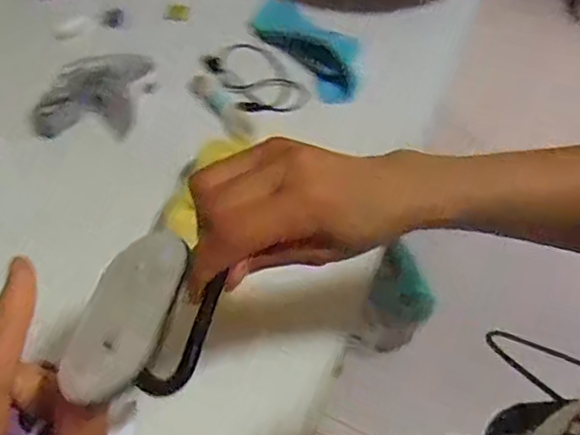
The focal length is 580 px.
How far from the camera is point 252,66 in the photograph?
25.24 inches

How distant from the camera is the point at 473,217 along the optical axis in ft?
1.078

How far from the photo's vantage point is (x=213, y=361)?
1.457 feet

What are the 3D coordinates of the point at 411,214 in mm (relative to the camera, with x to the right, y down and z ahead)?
(63, -2, 304)

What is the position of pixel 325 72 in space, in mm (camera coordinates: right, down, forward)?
(39, -160, 642)

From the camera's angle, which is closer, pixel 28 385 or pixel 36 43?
pixel 28 385

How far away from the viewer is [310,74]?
640mm

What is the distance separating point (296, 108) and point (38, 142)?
0.265m

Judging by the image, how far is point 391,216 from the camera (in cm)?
29.4

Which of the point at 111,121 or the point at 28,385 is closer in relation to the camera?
the point at 28,385

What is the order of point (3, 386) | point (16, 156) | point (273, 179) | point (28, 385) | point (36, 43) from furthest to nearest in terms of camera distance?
point (36, 43)
point (16, 156)
point (273, 179)
point (28, 385)
point (3, 386)

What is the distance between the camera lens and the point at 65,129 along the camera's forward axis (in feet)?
1.874

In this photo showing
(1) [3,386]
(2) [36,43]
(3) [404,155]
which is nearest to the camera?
(1) [3,386]

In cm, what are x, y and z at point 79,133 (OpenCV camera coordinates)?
(-21.3, -8.5, 57.4)

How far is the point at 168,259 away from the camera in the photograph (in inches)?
8.06

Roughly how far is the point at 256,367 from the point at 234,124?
25.8 cm

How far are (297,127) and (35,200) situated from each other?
0.895ft

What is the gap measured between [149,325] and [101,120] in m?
0.437

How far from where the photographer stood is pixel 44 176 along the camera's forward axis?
0.561m

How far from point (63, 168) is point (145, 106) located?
10.3cm

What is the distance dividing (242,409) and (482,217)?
229 millimetres

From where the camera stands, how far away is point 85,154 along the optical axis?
1.891 ft

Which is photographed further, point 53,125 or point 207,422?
point 53,125
